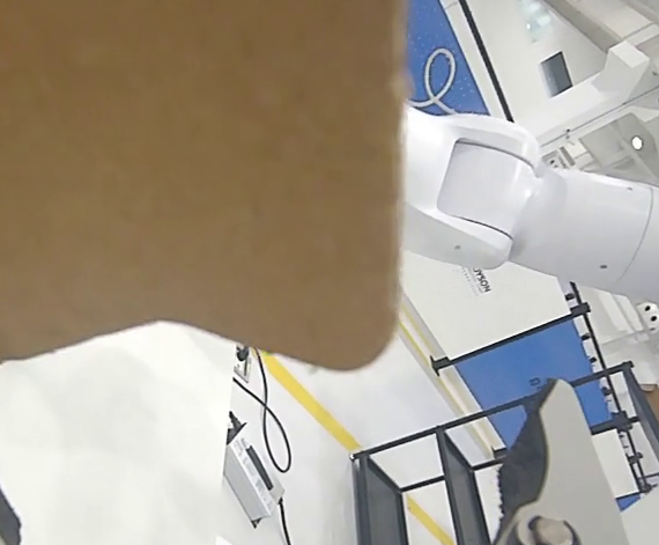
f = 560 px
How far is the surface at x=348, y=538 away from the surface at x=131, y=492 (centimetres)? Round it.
178 cm
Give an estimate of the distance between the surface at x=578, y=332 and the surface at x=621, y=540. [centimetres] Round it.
414 cm
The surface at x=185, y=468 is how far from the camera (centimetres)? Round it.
46 cm
